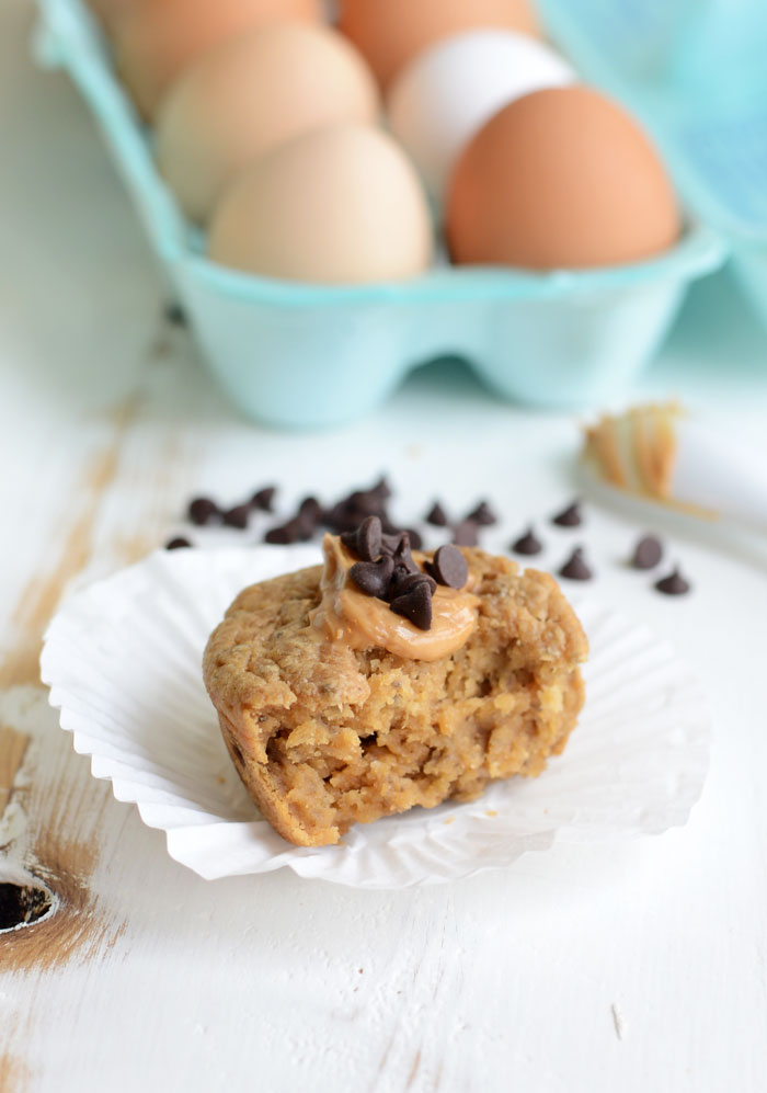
Query: How wide do my fingers need to spread to hold the brown egg seen at [561, 188]?
Result: 46 millimetres
Query: how wide the cream colored egg seen at [327, 211] is?
Result: 44 millimetres
Query: The peanut butter muffin seen at [391, 681] and the cream colored egg seen at [327, 211]: distance?
Result: 140 millimetres
Query: Which has more distance from the camera: the peanut butter dollop seen at [381, 621] or the brown egg seen at [561, 188]?
Result: the brown egg
Query: With the gripper opened to 100 millimetres, will the peanut butter muffin seen at [391, 681] fit between the fingers? Yes or no?
Result: yes
